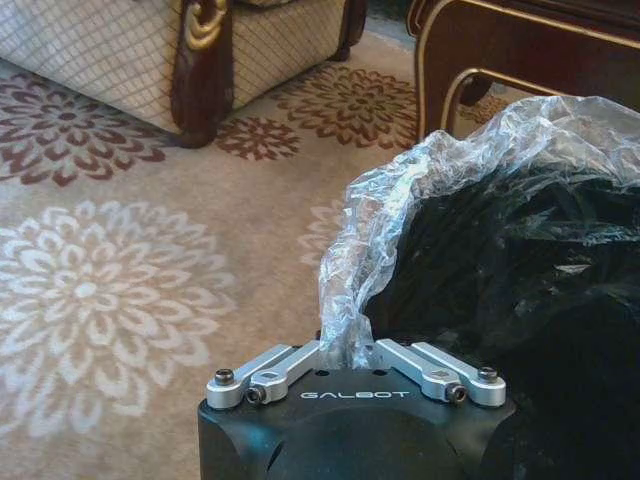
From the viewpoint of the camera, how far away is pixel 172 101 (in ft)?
2.660

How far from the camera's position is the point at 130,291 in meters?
0.626

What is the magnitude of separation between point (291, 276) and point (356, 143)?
0.519m

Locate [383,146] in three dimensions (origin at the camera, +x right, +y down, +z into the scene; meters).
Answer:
(0.163, -0.274, 1.076)

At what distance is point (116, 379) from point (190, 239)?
28.0cm

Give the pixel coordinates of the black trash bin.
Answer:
[520,300]

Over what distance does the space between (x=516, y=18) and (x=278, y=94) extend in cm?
76.0

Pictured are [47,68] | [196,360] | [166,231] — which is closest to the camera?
[196,360]

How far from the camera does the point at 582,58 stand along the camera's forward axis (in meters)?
0.593

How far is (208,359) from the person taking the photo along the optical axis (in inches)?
22.23

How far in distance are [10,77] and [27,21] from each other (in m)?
0.266

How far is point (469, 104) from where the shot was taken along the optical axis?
1375 mm

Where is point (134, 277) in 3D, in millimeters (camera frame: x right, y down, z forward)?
(-312, 50, 646)

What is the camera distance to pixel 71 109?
0.977 m

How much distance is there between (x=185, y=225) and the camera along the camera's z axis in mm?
750

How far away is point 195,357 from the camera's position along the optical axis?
22.22 inches

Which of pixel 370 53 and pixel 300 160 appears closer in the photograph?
pixel 300 160

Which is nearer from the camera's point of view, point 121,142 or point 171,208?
point 171,208
